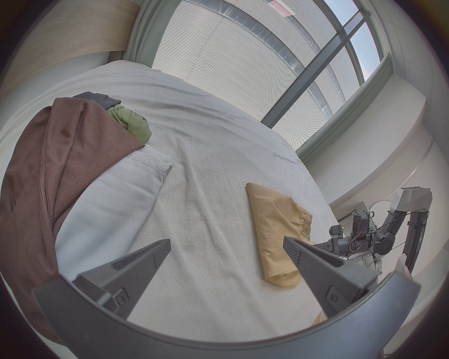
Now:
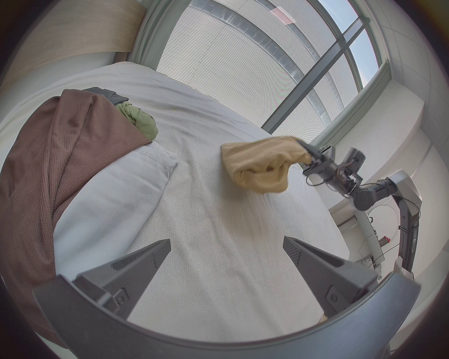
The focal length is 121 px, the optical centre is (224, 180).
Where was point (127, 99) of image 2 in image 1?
[119, 101]
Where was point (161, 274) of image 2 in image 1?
[157, 277]
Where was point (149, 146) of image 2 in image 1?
[141, 150]
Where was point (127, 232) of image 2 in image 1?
[123, 239]
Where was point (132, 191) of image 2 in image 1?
[126, 199]
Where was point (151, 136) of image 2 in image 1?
[144, 140]
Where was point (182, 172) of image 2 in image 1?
[177, 174]
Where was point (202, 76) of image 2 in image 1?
[199, 70]
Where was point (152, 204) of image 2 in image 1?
[146, 210]
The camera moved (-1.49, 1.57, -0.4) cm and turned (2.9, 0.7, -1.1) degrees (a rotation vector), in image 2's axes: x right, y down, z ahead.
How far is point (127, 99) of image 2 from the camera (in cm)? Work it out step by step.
Match in image 1: (119, 101)
Lens distortion: too large to triangulate
Estimated depth: about 22.1 cm
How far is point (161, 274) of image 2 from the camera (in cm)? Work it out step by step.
Match in image 1: (157, 277)
Lens distortion: too large to triangulate
Estimated depth: about 12.0 cm
